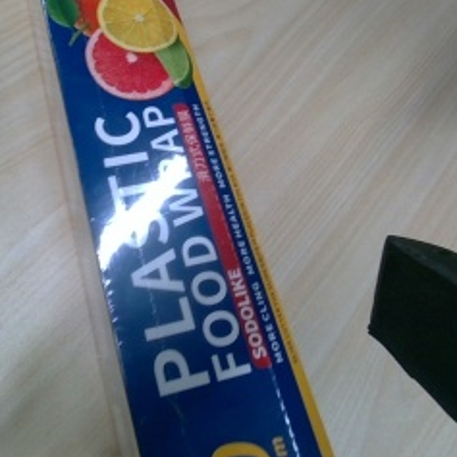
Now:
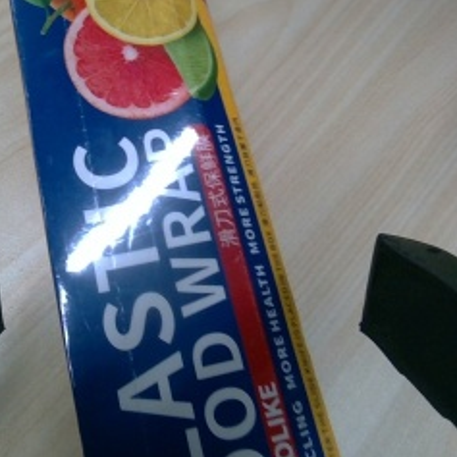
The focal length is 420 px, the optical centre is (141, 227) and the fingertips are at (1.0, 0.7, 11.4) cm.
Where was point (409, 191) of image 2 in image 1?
[349, 174]
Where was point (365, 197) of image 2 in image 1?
[314, 178]
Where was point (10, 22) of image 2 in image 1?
[36, 42]
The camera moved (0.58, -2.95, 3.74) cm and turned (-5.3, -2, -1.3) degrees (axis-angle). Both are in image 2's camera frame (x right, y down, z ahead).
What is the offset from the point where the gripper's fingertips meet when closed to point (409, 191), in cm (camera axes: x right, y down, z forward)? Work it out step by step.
Match in image 1: (349, 174)
Lens distortion: small
Without the rotation = (349, 174) rotated by (5.3, 2, 1.3) degrees = (373, 138)
Shift in y = 138 - 191 = -53 px
Pixels from centre = 138 - 227 = -89 px
Depth = (focal length * move down - pixels from centre * move ahead) / shift = (420 * (-2.95) - (-89) * 3.74) / (-53) = (-1239 - (-332.86)) / (-53) = -906.14 / (-53) = 17.1 cm
Right of the camera = (x - centre x) * depth / focal length = (409 - 141) * 17.1 / 420 = 10.9 cm
Down from the camera = (y - centre y) * depth / focal length = (191 - 227) * 17.1 / 420 = -1.5 cm
From the fingertips = (right, down, depth) - fingertips = (10.9, -1.5, 17.1) - (1.0, 0.7, 11.4) = (9.9, -2.2, 5.7) cm
Would closing now pinch that exact spot? no
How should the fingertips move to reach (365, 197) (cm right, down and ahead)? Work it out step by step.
Match in image 1: (314, 178)
Lens distortion: small
Without the rotation = (314, 178) rotated by (5.3, 2, 1.3) degrees = (336, 141)
Shift in y = 141 - 197 = -56 px
Pixels from centre = 141 - 227 = -86 px
Depth = (focal length * move down - pixels from centre * move ahead) / shift = (420 * (-2.95) - (-86) * 3.74) / (-56) = (-1239 - (-321.64)) / (-56) = -917.36 / (-56) = 16.4 cm
Right of the camera = (x - centre x) * depth / focal length = (365 - 141) * 16.4 / 420 = 8.7 cm
Down from the camera = (y - centre y) * depth / focal length = (197 - 227) * 16.4 / 420 = -1.2 cm
From the fingertips = (right, down, depth) - fingertips = (8.7, -1.2, 16.4) - (1.0, 0.7, 11.4) = (7.7, -1.9, 5.0) cm
Would closing now pinch that exact spot? no
